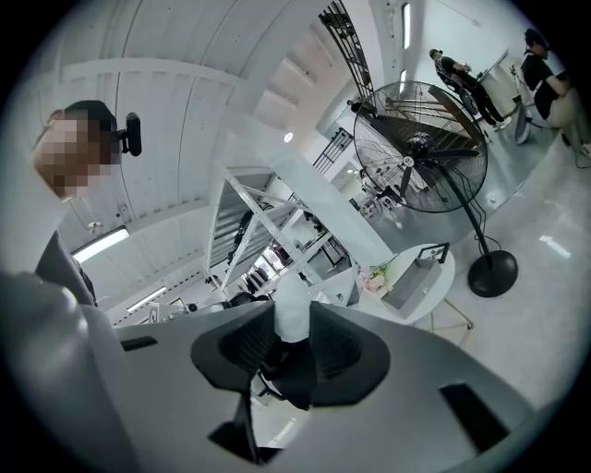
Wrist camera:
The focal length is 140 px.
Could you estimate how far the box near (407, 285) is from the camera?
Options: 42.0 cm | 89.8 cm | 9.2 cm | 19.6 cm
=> 42.0 cm
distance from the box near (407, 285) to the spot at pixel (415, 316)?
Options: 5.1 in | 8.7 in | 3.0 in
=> 5.1 in
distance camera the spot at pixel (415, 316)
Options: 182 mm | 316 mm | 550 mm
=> 316 mm
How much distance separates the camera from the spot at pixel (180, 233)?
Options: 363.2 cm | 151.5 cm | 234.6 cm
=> 234.6 cm
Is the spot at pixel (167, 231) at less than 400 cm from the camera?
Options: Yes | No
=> Yes
